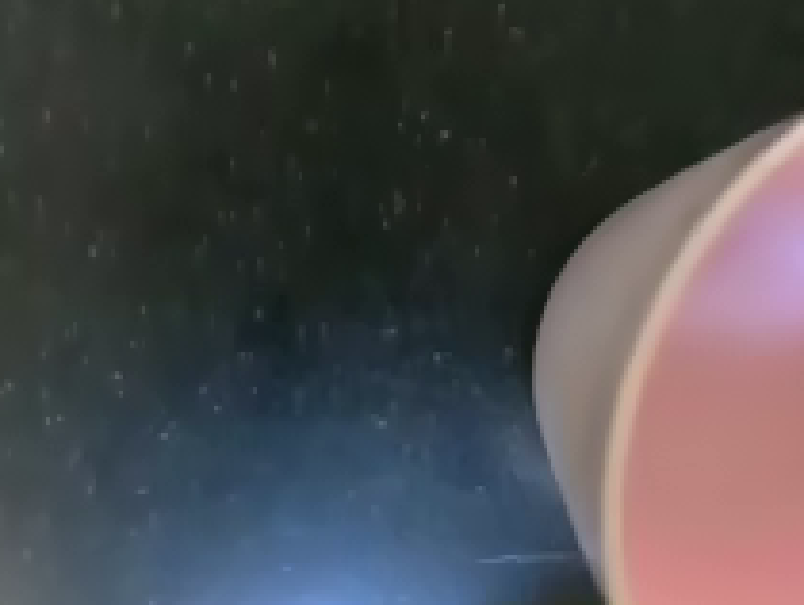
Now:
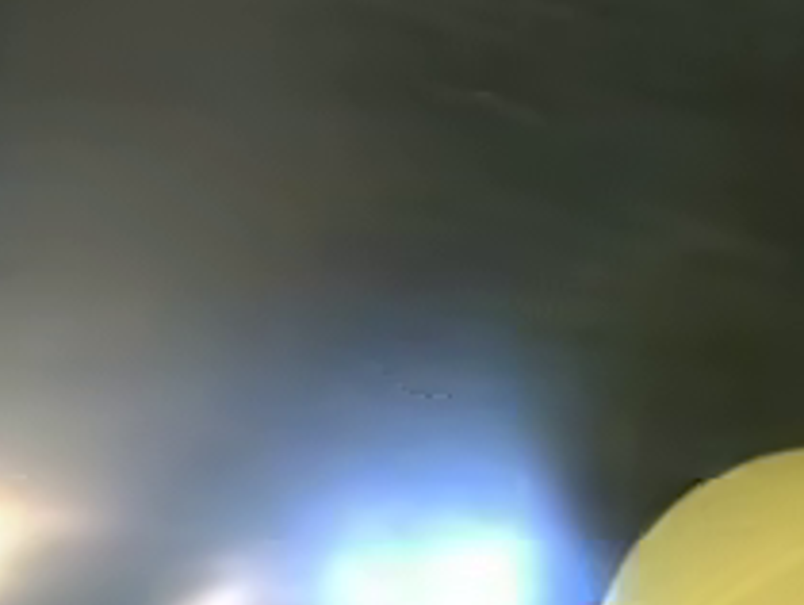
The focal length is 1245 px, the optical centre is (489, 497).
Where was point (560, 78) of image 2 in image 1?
out of view
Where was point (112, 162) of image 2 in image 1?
out of view
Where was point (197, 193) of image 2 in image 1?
out of view
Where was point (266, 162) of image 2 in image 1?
out of view
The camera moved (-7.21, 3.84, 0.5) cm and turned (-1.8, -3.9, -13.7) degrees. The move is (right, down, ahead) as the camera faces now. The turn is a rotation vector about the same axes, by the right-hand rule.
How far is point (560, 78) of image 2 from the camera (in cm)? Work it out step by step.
Same point in image 1: out of view, so can't triangulate
Depth by eye ≈ 17.3 cm
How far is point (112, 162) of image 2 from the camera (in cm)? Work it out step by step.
Same point in image 1: out of view, so can't triangulate
Depth by eye ≈ 17.3 cm
